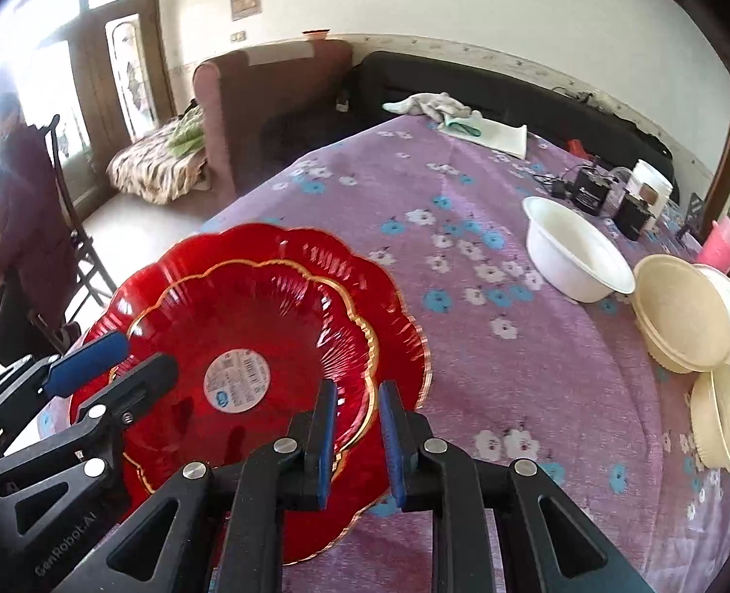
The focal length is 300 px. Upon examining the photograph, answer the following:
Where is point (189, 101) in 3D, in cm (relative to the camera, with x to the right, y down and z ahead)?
(-172.2, -200.2, 212.9)

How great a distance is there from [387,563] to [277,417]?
0.331ft

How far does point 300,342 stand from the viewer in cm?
17.5

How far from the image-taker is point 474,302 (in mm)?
221

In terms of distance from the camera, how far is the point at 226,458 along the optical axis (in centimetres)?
13.3

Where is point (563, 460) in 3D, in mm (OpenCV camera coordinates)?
(130, 104, 139)

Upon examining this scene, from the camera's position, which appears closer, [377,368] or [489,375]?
[377,368]

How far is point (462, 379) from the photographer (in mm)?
179

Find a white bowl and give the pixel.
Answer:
(576, 257)

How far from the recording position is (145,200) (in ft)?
5.639

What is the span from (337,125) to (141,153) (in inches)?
59.62

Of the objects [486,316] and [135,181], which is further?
[135,181]

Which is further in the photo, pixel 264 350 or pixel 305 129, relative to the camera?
pixel 305 129

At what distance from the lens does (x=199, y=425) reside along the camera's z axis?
0.465ft

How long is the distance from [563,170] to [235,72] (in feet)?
3.871

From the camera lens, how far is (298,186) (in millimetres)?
305

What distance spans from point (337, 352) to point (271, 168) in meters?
1.383

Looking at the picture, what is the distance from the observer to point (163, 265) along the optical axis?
0.562 ft
